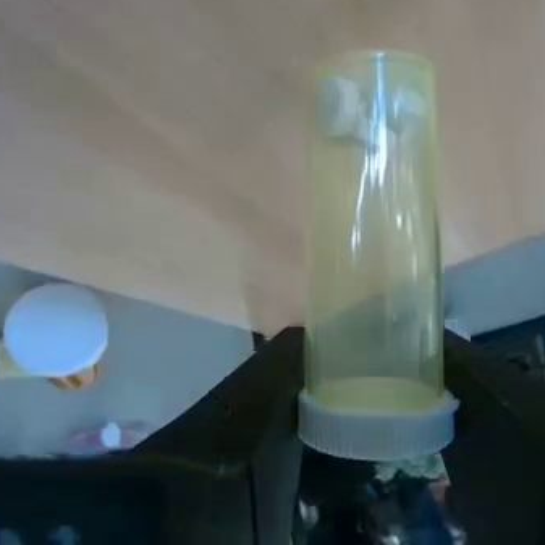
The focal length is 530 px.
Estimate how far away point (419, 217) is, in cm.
8.4
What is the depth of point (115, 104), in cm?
9.6
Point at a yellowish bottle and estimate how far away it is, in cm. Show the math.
Location: (372, 238)
Edge pixels: (377, 50), (377, 461)
Size in pixels = 461 - 50 = 411 px
Physical size ≈ 6.3 cm
Distance = focal length * physical size / size in pixels = 530 * 6.3 / 411 = 8.1 cm
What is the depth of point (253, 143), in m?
0.12
